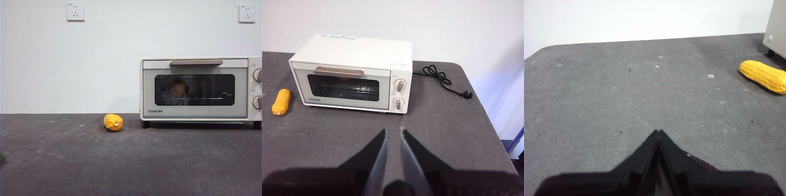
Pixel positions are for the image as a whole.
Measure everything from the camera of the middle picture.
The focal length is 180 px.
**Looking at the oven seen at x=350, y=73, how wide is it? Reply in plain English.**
That'd be about 0.358 m.

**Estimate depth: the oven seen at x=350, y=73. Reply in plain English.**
The camera is 0.525 m from the oven seen at x=350, y=73.

